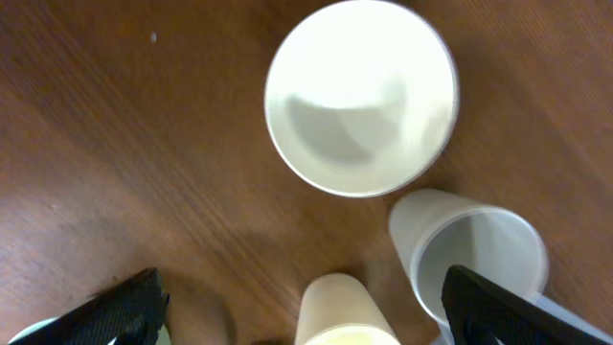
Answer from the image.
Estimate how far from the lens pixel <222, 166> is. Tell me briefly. Close to 24.7 cm.
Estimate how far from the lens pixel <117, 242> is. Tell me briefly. Close to 25.7 cm.
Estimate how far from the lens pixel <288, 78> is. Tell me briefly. Close to 22.3 cm.
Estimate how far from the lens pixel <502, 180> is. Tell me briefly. Close to 25.5 cm.
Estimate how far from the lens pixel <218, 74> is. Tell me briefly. Close to 23.3 cm.
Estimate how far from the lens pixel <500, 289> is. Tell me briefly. Close to 7.5 cm.
